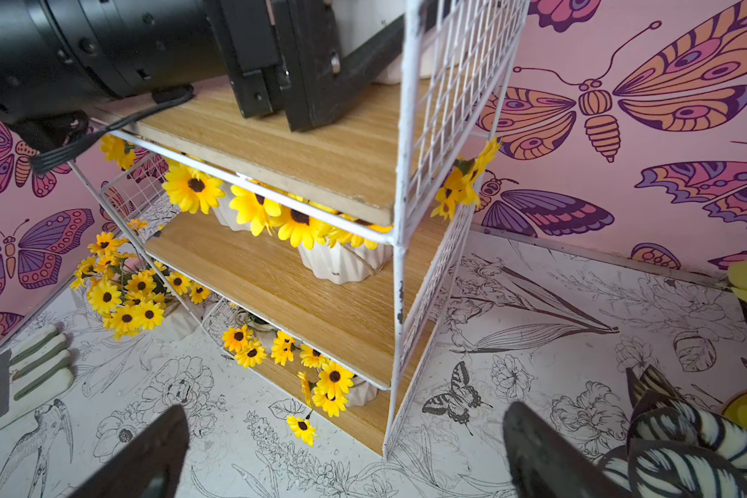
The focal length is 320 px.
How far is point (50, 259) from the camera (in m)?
0.69
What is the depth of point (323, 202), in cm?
11.9
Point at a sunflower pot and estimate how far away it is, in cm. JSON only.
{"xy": [341, 264], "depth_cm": 25.5}
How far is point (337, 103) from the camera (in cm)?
13.3
